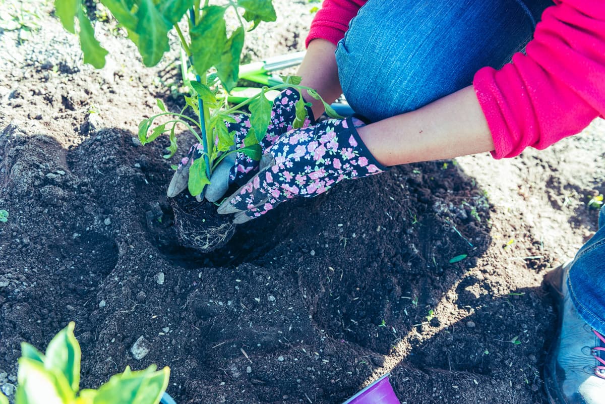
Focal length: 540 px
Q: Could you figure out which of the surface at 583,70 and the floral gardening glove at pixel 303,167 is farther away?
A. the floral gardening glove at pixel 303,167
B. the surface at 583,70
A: A
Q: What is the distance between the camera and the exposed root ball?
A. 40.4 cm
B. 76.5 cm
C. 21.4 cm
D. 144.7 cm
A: B
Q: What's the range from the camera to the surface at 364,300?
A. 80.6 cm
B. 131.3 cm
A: A
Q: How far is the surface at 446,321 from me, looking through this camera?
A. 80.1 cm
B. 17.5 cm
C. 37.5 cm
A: A
